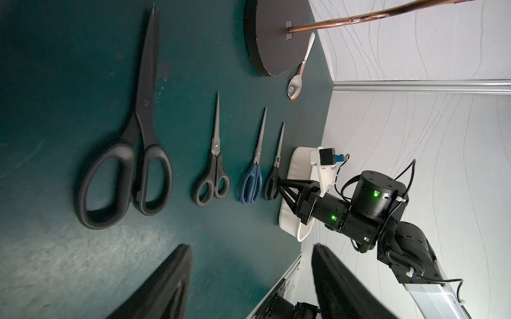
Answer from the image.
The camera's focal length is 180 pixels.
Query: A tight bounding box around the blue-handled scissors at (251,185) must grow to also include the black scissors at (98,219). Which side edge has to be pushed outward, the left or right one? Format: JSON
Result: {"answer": "left"}
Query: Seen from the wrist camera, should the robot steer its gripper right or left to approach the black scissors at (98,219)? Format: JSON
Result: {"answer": "left"}
